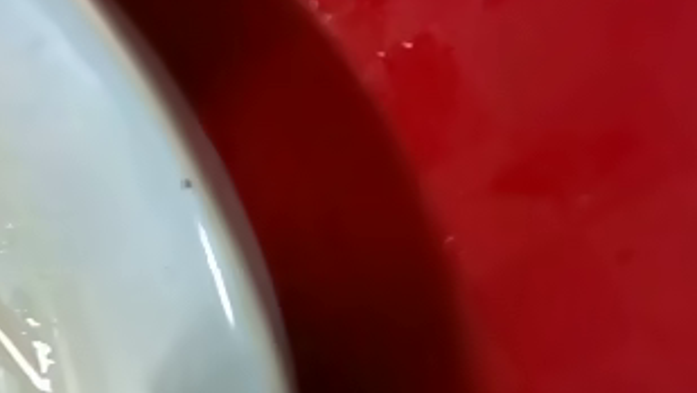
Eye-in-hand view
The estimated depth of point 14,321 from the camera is 9.8 cm.
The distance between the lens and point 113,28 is 8.2 cm.
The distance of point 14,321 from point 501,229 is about 6.7 cm.
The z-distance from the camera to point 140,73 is 8.2 cm.
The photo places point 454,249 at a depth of 8.2 cm.
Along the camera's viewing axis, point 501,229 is 8.0 cm out.
